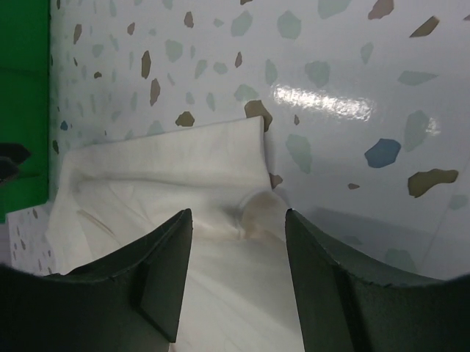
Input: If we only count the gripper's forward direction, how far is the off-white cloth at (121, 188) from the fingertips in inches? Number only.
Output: 2.7
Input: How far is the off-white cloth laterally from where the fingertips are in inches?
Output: 3.9 left
